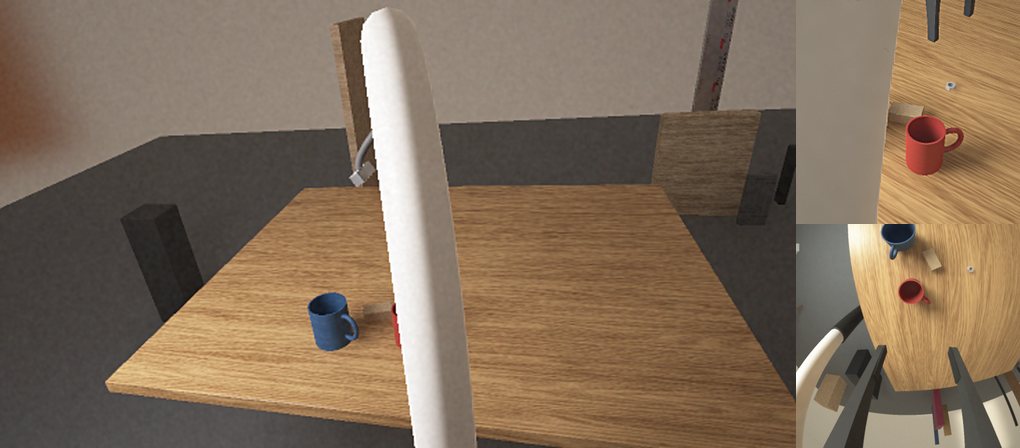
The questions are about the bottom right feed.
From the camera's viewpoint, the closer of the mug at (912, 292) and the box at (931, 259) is the box.
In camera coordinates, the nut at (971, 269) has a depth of 25.9 cm.
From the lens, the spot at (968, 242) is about 20.9 cm away.
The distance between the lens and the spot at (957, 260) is 25.4 cm.
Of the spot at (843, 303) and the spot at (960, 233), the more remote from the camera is the spot at (843, 303).
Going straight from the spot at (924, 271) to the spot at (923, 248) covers 7.9 cm.
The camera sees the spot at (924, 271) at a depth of 28.8 cm.
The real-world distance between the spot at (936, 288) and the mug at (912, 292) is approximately 8.0 cm.
